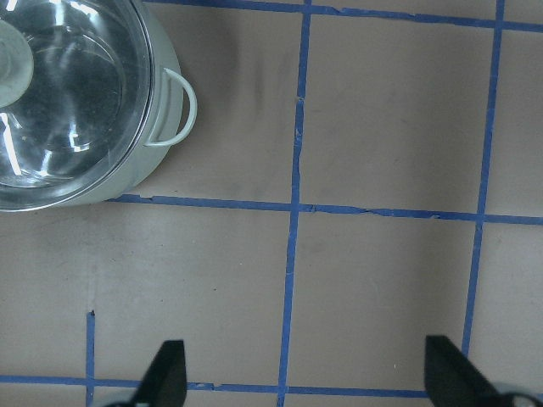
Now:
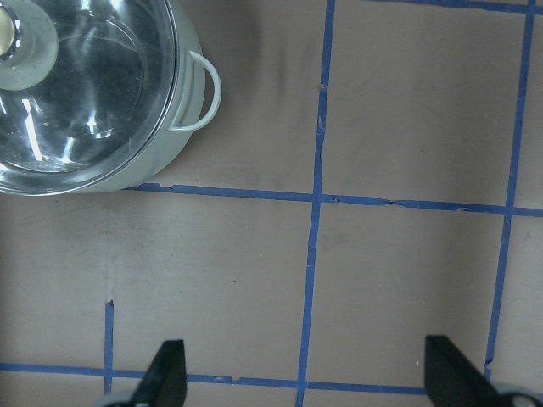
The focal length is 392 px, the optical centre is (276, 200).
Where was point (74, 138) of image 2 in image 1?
[53, 152]
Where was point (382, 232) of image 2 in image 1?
[358, 240]
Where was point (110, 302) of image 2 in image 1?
[91, 312]
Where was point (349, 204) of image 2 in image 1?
[327, 213]
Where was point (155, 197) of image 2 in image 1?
[135, 208]
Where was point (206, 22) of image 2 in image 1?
[184, 36]
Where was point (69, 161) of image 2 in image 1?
[48, 174]
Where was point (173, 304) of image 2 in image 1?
[154, 314]
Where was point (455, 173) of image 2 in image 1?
[428, 182]
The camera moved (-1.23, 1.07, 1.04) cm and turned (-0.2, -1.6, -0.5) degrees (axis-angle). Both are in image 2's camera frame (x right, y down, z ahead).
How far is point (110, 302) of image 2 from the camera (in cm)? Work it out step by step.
In image 1: (91, 312)
Lens distortion: small
With the camera's turn undone = (91, 312) rotated by (0.2, 1.6, 0.5) degrees = (103, 308)
Disparity in x = 103 − 110 = -7 px, too small to triangulate
Depth ≈ 48.7 cm
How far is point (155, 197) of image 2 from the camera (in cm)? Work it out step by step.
In image 1: (135, 208)
Lens distortion: small
With the camera's turn undone = (135, 208) rotated by (0.2, 1.6, 0.5) degrees = (147, 205)
Disparity in x = 147 − 155 = -8 px, too small to triangulate
Depth ≈ 47.6 cm
